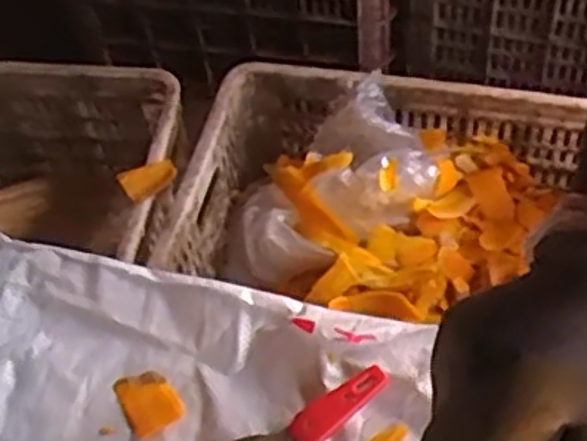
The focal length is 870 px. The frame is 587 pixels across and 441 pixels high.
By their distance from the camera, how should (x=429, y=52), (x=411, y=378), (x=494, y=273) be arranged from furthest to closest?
(x=429, y=52), (x=494, y=273), (x=411, y=378)

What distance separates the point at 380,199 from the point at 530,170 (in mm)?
217

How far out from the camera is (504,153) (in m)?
1.091

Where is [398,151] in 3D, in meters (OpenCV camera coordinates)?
(0.128, -0.083, 1.046)

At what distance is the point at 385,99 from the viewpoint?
1.051m

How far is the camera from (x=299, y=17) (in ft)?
4.318

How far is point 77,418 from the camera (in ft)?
2.186

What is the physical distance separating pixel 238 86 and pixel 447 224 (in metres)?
0.306

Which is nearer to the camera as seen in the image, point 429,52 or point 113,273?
point 113,273

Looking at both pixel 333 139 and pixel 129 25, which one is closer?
pixel 333 139

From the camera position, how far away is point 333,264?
3.339 feet

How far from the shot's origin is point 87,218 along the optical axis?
1.050 m

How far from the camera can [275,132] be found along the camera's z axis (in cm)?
119.8

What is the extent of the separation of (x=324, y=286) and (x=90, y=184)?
1.058 feet

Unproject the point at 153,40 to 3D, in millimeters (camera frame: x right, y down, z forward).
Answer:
(-224, -288, 1426)

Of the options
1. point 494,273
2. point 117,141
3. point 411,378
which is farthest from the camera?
point 117,141

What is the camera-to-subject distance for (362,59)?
135.6 centimetres

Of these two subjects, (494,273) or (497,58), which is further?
(497,58)

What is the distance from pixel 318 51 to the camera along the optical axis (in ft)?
4.440

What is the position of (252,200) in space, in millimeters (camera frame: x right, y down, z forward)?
(-51, -25, 1097)

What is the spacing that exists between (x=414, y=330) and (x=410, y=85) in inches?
18.42

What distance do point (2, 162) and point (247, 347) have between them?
638 mm

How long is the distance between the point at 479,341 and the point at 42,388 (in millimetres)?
415
